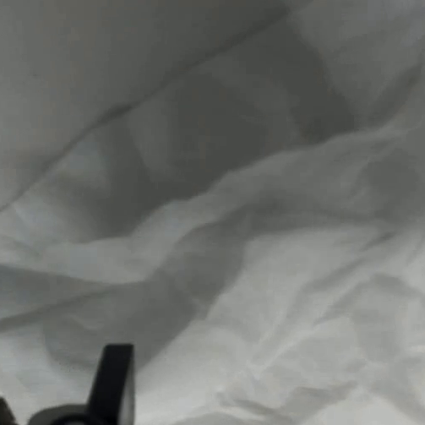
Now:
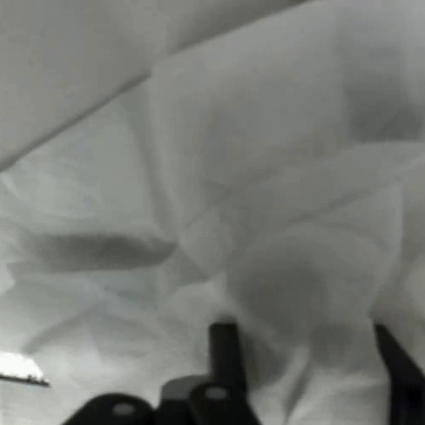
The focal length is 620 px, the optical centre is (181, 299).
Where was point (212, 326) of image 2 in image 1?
moved
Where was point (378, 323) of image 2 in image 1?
moved
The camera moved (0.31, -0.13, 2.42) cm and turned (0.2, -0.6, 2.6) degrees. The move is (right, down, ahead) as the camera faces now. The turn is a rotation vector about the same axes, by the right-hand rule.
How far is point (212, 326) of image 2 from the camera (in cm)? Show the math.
In image 1: it moved, so can't triangulate
Depth by eye ≈ 16.1 cm
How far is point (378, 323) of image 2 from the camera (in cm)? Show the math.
In image 1: it moved, so can't triangulate
Depth by eye ≈ 16.5 cm
